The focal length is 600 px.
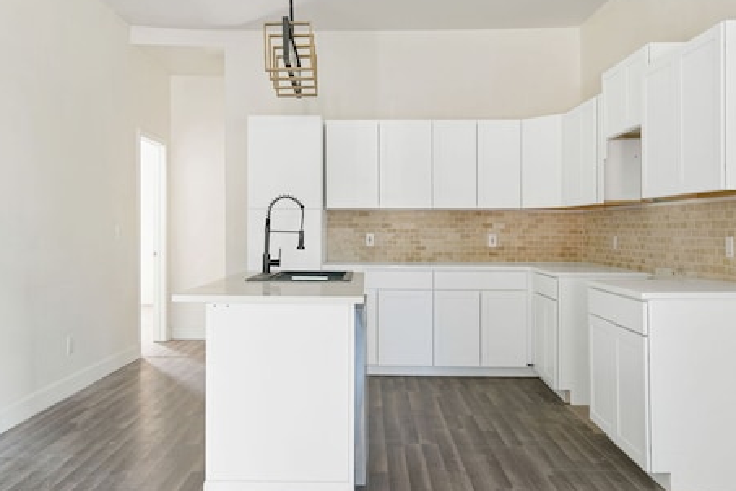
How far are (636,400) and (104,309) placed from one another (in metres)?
4.04

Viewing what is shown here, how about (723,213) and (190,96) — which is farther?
(190,96)

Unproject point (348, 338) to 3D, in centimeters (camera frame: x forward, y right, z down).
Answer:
(257, -8, 40)

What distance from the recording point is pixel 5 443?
3.37m

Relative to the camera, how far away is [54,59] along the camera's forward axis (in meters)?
4.18

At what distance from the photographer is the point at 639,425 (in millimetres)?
2843

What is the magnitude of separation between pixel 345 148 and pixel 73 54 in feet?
7.24

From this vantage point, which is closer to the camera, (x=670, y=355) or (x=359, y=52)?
(x=670, y=355)

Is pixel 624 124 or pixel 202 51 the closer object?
pixel 624 124

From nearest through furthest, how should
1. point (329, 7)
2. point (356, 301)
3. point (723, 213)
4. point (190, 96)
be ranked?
point (356, 301) → point (723, 213) → point (329, 7) → point (190, 96)

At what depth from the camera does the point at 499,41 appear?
555 cm

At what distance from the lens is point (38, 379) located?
393cm

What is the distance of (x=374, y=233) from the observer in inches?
219

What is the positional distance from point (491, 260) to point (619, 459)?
256 cm

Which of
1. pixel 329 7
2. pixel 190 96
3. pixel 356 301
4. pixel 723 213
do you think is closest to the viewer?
pixel 356 301

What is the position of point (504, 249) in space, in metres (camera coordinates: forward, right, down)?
(5.55, 1.25, 0.04)

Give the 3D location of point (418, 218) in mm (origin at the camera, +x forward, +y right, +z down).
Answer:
(5550, 462, -247)

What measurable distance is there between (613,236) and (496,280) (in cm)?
99

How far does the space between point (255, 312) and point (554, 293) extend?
2515mm

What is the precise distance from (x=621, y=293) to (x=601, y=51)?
283cm

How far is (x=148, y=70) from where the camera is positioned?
5.90m

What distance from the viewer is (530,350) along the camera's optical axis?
4881 mm

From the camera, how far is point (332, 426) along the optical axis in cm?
257
